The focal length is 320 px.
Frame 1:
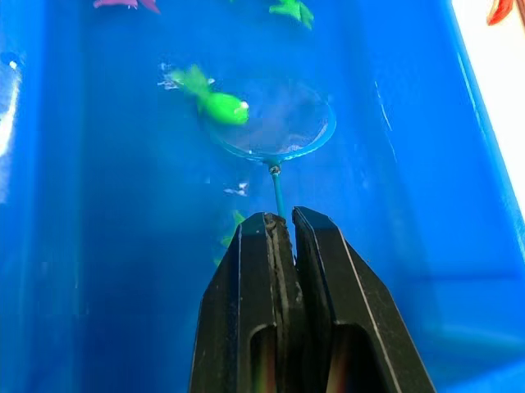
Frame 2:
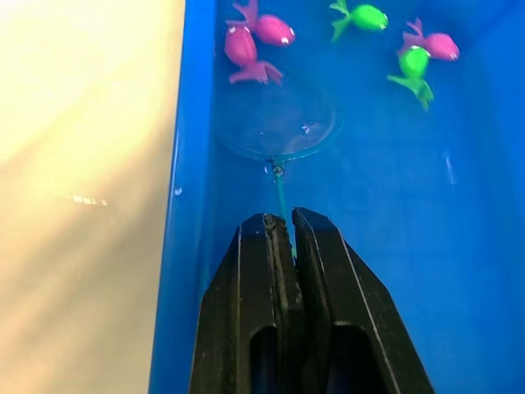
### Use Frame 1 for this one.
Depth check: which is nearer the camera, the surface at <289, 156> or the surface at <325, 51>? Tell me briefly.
The surface at <289, 156>, by the look of it.

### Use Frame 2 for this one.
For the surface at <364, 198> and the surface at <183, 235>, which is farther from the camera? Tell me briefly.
That's the surface at <364, 198>.

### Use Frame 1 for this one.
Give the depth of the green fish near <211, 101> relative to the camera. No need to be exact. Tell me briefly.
I'd estimate 15 cm.

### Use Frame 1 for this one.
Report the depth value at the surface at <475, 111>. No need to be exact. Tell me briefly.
Looks like 14 cm.

